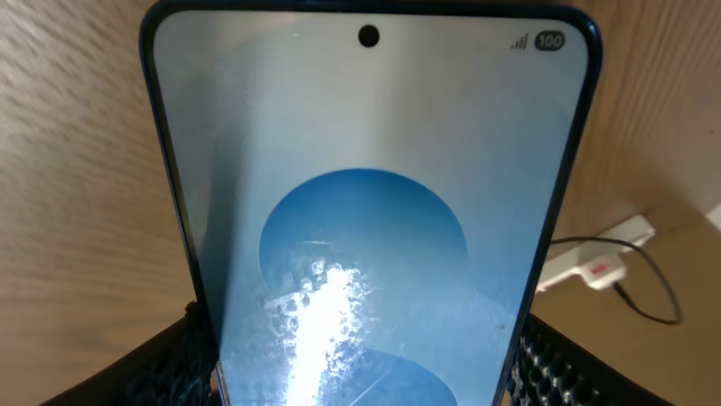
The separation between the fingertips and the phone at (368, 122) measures 6 cm.
